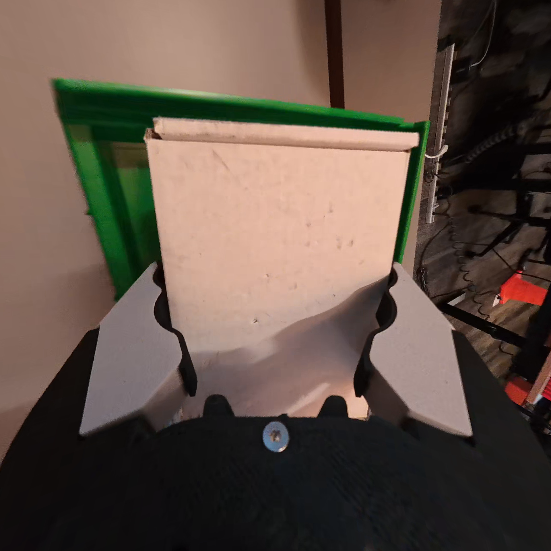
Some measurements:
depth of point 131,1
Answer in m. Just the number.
0.179
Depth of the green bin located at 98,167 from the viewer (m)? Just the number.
0.168
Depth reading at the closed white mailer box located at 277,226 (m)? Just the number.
0.094
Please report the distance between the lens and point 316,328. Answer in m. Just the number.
0.115
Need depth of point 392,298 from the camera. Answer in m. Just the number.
0.095
